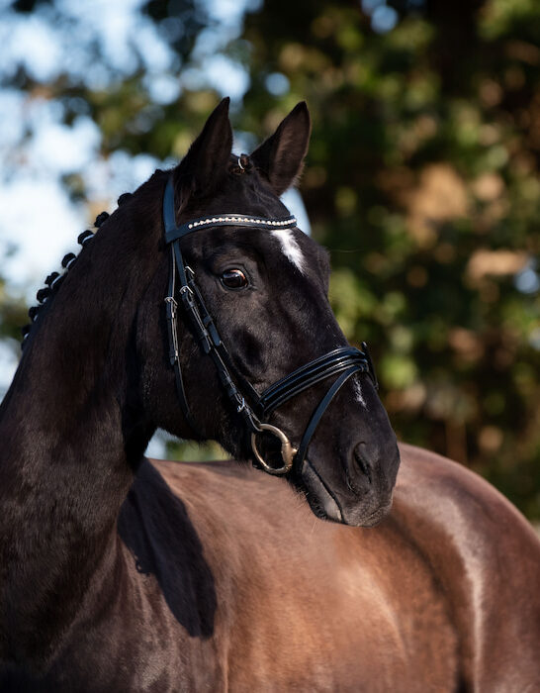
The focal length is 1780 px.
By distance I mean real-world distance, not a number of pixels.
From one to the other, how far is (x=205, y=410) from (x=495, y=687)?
138 inches

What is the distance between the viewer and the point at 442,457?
9555mm

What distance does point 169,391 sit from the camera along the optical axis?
5305 mm

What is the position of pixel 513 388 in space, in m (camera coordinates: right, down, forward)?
(2.85, 0.49, 20.84)

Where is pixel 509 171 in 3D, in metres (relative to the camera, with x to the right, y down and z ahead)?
(2.86, -2.08, 21.20)

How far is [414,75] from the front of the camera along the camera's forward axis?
20891mm

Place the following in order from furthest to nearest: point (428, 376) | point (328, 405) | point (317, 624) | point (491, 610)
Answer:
point (428, 376) → point (491, 610) → point (317, 624) → point (328, 405)

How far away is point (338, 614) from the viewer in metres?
7.30

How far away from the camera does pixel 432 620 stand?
26.7 ft

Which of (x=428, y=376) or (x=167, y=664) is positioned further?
(x=428, y=376)

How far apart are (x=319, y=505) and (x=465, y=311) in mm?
14507

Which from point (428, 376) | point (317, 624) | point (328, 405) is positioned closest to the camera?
point (328, 405)

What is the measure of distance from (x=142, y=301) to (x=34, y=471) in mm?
615

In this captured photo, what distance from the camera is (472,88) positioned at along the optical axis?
21078 mm

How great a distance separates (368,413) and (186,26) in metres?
16.7

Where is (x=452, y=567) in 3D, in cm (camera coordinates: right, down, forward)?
(86, 104, 839)

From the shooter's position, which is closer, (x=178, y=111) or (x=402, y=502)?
(x=402, y=502)

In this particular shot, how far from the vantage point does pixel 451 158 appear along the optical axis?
2042 centimetres

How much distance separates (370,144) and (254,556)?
1310 centimetres

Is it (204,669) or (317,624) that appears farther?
(317,624)

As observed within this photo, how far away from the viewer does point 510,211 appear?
20.4m

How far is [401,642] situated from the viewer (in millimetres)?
7812

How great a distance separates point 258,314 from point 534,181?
54.3 ft
